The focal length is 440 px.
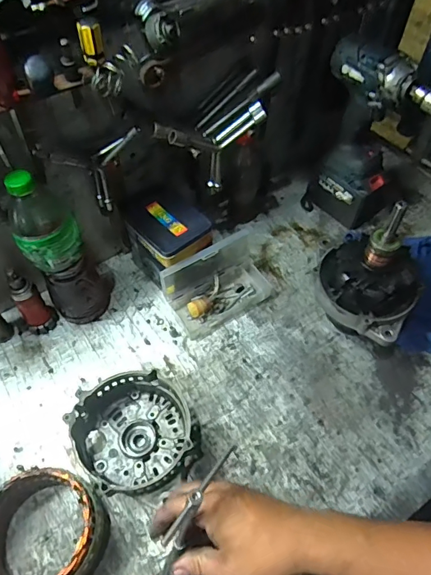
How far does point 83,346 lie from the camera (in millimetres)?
686

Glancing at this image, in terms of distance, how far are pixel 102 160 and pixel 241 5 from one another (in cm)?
26.7

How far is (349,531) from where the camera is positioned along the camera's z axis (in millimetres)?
377

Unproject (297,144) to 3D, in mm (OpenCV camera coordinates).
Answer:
(157, -275, 848)

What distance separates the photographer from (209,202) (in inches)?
33.44

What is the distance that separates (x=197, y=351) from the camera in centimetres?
67.9

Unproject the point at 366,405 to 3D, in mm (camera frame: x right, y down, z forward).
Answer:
(216, 169, 631)

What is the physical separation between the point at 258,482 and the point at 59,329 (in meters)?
0.38

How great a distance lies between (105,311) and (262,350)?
262mm

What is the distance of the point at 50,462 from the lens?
59.0 cm

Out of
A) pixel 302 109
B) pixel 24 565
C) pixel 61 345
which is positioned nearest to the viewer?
pixel 24 565

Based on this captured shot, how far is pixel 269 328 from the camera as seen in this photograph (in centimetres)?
69.9

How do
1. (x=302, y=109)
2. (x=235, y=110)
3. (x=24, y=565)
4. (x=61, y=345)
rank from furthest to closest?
1. (x=302, y=109)
2. (x=61, y=345)
3. (x=235, y=110)
4. (x=24, y=565)

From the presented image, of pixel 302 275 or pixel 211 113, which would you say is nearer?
pixel 211 113

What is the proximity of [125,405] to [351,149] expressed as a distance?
1.765ft

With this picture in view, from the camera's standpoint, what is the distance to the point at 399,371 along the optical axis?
65.3cm

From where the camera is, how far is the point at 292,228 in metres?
0.81

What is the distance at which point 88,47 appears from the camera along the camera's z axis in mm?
456

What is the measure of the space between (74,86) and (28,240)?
0.624 feet

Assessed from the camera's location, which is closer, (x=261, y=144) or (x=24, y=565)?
(x=24, y=565)

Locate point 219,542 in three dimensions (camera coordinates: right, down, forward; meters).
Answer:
(0.003, 0.230, 0.396)

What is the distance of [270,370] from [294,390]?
45 mm

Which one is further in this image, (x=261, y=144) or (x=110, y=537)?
(x=261, y=144)
